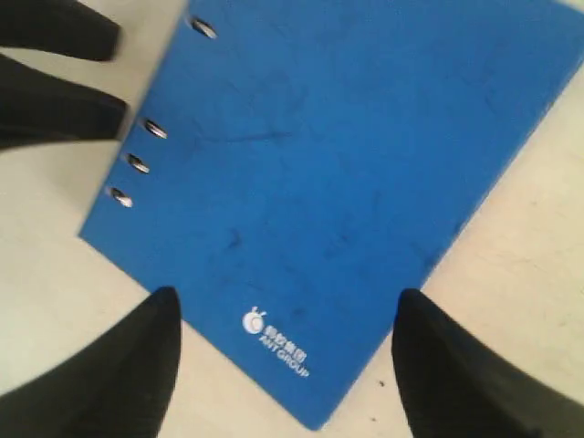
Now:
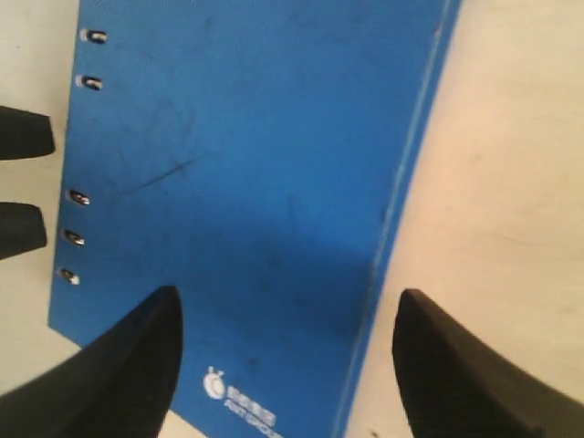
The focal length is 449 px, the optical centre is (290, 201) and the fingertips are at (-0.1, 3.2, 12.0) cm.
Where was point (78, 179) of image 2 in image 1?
[159, 110]
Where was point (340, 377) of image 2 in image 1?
[373, 341]
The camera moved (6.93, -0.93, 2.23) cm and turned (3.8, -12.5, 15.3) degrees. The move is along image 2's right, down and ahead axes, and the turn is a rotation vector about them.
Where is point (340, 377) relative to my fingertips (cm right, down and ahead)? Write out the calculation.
Same point in image 1: (373, 341)
Lens distortion: small
Corrected for the turn = (373, 341) rotated by (-3.8, 12.5, -15.3) degrees = (525, 343)
Parallax in x = 525 - 340 = 185 px
Pixels from centre = 525 - 290 = 235 px
Depth = (focal length * move right - pixels from centre * move ahead) / parallax = (449 * 6.93 - 235 * 2.23) / 185 = (3111.57 - 524.05) / 185 = 2587.52 / 185 = 14.0 cm
Right of the camera = (x - centre x) * depth / focal length = (340 - 290) * 14.0 / 449 = 1.6 cm
Down from the camera = (y - centre y) * depth / focal length = (377 - 201) * 14.0 / 449 = 5.5 cm
Offset = (right, down, depth) - fingertips = (1.6, 5.5, 14.0) - (-0.1, 3.2, 12.0) = (1.7, 2.3, 2.0) cm
Between the fingers? no
